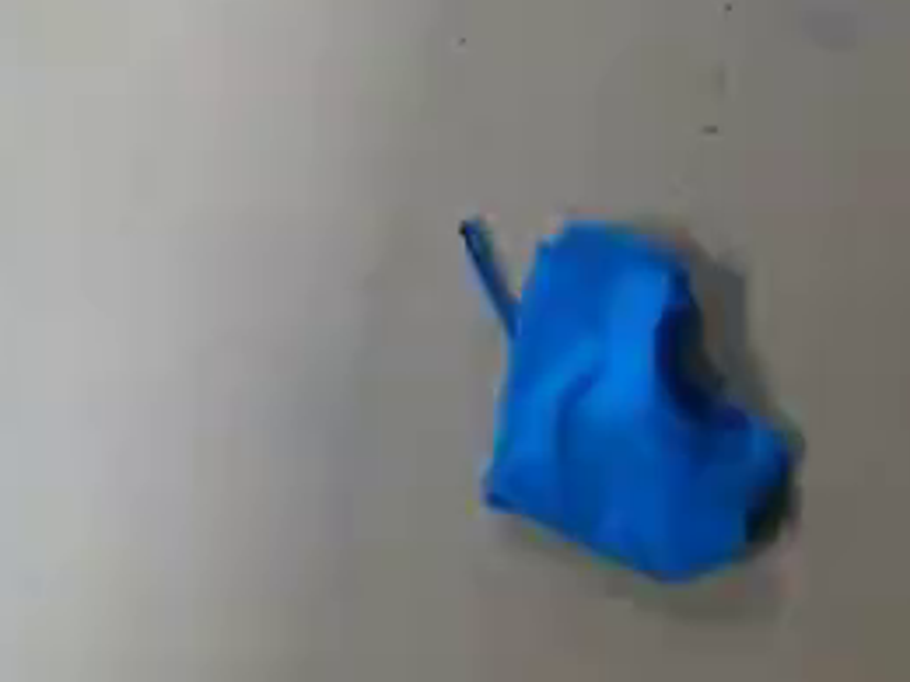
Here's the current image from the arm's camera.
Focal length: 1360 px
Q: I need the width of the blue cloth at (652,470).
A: around 13.7 cm
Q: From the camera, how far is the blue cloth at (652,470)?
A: around 58.8 cm
